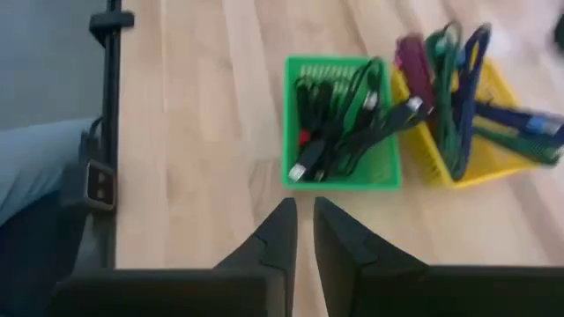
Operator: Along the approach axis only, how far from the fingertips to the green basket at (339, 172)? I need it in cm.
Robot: 16.7 cm
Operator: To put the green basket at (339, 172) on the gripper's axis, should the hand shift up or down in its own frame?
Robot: down
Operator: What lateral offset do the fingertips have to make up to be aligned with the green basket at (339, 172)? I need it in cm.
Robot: 4.9 cm right
